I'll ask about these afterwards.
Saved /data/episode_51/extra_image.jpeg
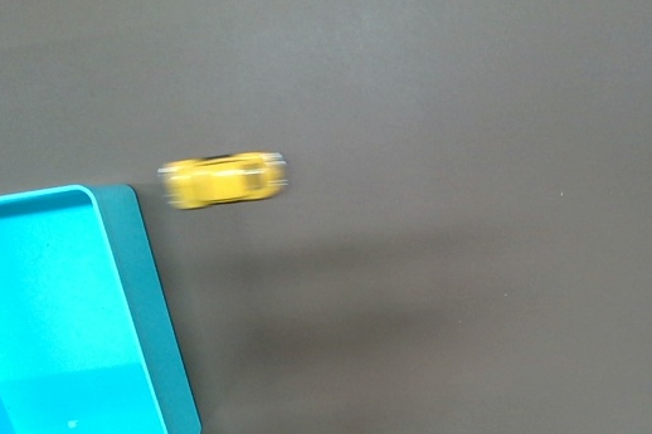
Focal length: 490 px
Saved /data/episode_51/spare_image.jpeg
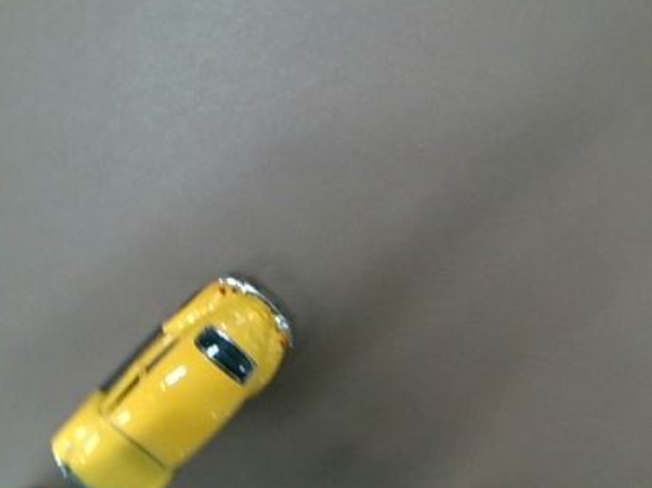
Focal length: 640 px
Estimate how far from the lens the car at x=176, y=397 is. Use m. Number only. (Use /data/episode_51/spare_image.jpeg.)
0.236

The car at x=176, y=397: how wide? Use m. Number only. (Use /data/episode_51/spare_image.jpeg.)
0.044

